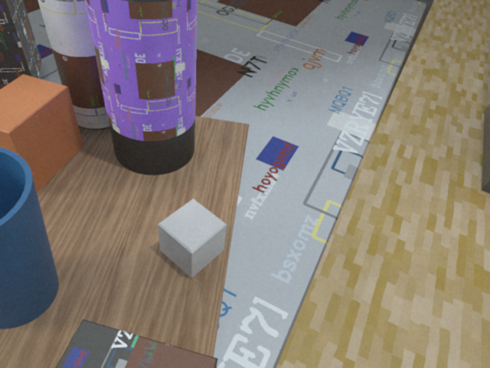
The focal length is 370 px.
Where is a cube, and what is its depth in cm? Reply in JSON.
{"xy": [192, 237], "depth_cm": 25.1}
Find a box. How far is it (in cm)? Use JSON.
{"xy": [39, 126], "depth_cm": 28.5}
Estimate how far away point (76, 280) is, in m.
0.26
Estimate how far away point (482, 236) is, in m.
1.23
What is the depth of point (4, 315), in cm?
21.4
